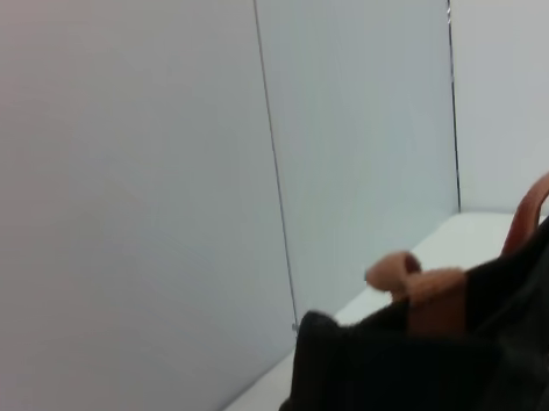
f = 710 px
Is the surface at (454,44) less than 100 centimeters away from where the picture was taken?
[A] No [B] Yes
B

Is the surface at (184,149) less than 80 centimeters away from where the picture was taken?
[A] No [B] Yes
B

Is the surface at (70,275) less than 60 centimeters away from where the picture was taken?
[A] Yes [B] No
A

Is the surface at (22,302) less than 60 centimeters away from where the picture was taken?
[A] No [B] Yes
B

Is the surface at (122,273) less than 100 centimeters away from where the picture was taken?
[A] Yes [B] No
A

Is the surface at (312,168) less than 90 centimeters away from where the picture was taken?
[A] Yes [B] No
A

